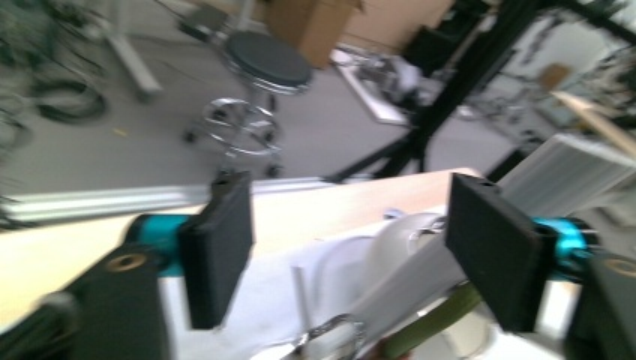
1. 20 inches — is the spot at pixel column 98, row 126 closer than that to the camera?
no
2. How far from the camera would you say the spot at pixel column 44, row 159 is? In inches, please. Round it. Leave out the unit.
38
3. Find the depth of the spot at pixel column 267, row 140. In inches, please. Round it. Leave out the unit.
56
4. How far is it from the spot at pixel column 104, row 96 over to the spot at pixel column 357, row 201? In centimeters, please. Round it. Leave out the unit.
121
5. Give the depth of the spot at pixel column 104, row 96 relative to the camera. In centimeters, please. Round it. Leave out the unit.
123
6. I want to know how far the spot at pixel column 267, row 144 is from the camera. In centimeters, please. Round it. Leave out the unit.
138
